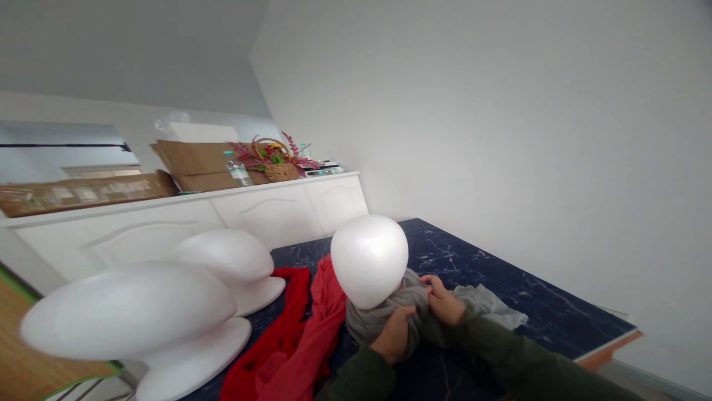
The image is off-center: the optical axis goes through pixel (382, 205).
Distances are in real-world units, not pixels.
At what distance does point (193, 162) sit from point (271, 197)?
340 mm

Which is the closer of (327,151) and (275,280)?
(275,280)

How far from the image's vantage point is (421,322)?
0.303 meters

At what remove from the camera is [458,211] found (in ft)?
5.781

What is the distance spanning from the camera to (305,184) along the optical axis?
1.018 metres

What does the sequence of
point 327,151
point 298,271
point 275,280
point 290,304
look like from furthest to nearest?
point 327,151 > point 298,271 > point 275,280 > point 290,304

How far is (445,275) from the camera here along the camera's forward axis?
1.638 feet

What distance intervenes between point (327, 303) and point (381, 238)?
10.80 inches

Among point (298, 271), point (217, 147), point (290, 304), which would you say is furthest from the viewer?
point (217, 147)

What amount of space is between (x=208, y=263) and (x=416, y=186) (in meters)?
1.644

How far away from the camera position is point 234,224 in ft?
2.681

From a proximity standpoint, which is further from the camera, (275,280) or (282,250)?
(282,250)

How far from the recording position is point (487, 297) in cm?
35.9

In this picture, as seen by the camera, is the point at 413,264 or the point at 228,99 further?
the point at 228,99

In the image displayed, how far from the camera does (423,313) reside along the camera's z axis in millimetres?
308

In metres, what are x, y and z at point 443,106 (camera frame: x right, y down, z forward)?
(0.669, -1.432, 1.906)

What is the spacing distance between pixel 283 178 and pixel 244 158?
21.1 centimetres

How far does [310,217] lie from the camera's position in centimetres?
104.4

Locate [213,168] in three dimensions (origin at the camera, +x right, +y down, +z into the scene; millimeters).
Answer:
(-757, -224, 782)

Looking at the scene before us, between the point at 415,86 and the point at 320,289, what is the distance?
2.351 meters

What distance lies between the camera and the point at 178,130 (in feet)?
2.496

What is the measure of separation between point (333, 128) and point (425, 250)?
1.693 metres

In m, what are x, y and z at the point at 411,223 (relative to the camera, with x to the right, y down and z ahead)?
(0.162, 0.132, 0.980)
